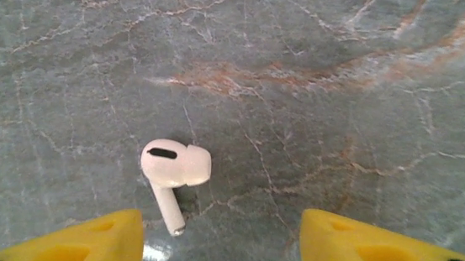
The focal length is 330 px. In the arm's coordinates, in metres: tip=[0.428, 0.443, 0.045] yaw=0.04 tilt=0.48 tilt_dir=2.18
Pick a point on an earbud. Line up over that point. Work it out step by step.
Earbud: at (175, 166)
Spot straight below the gripper: (236, 202)
Error right in the picture ≈ -0.016 m
Error up in the picture ≈ 0.015 m
Picture right, in the arm's axes = (cos(yaw), sin(yaw)) = (cos(0.04), sin(0.04)) = (0.999, 0.040)
Picture up, in the arm's axes = (-sin(yaw), cos(yaw)) = (-0.040, 0.999)
Move = error right × picture right + error up × picture up = -0.016 × (0.999, 0.040) + 0.015 × (-0.040, 0.999) = (-0.017, 0.014) m
New position = tip + move = (0.428, 0.443) + (-0.017, 0.014) = (0.411, 0.457) m
Distance to move = √((-0.017)² + 0.014²) = 0.022 m
Lined up before the move (within 0.02 m)? 0.022 ≥ 0.02, so no
